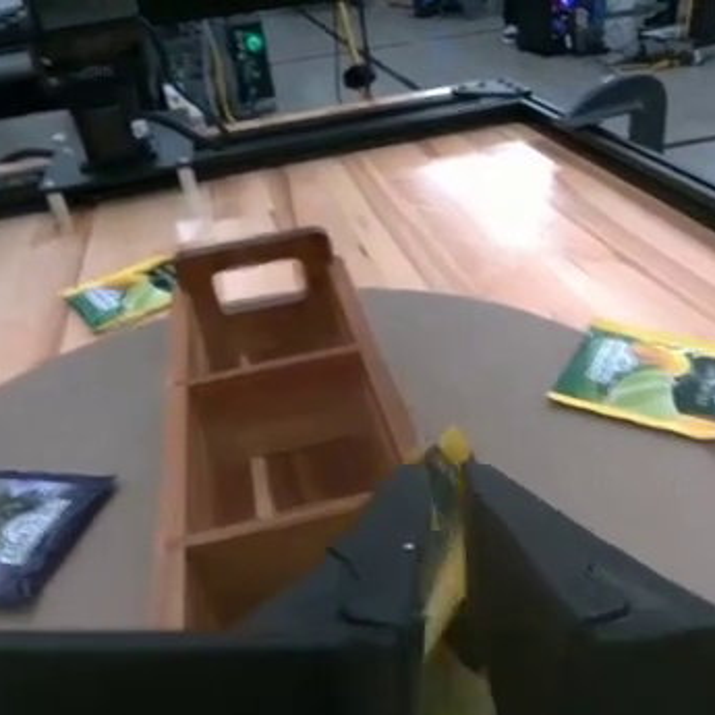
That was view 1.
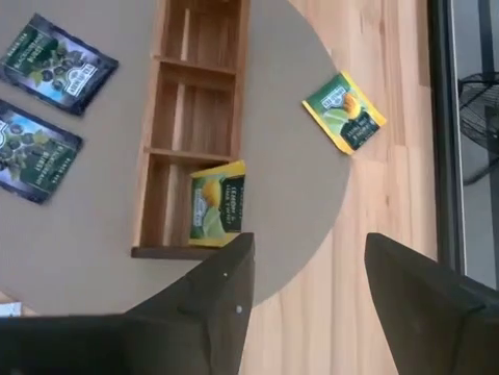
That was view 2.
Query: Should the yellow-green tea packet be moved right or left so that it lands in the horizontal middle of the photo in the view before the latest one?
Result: right
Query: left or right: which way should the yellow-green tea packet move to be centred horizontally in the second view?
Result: left
